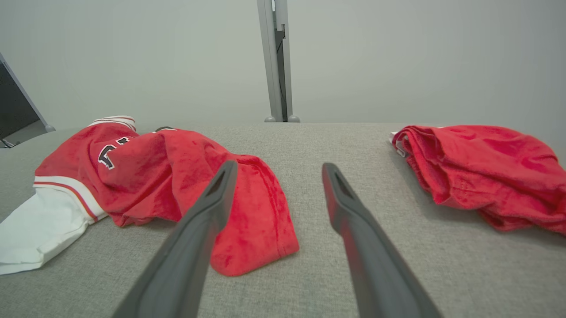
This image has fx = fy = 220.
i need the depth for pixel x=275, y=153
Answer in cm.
30 cm

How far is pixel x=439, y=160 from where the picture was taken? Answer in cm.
19 cm

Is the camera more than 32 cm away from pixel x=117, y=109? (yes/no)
Yes

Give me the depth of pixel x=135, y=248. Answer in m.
0.19 m

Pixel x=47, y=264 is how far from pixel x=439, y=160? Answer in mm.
364 mm

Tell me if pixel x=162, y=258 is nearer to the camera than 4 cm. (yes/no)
No

